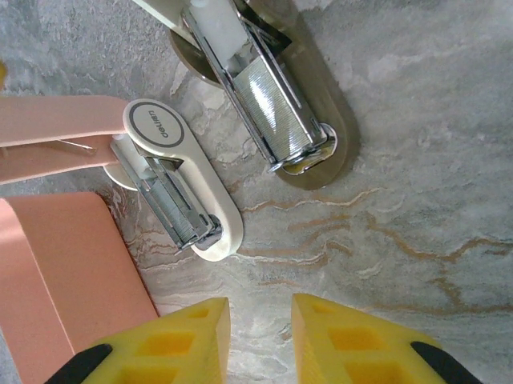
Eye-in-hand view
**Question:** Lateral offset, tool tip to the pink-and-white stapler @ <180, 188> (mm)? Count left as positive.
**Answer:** 29

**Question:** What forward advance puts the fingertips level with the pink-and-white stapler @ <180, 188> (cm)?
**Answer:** 3.6

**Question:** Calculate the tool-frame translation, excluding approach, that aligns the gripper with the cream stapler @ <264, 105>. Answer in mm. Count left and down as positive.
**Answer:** (-1, -57)

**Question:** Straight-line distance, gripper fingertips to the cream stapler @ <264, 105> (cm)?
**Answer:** 5.9

